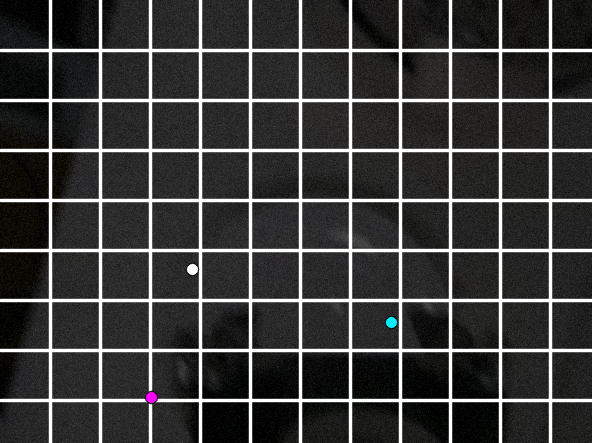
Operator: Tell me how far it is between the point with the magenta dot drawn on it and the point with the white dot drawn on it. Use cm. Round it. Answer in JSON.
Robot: {"value_cm": 16}
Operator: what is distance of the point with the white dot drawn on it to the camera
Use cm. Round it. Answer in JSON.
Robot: {"value_cm": 41}
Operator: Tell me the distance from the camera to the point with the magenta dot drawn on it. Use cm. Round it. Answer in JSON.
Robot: {"value_cm": 44}
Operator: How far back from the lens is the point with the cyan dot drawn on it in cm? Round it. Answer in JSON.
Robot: {"value_cm": 44}
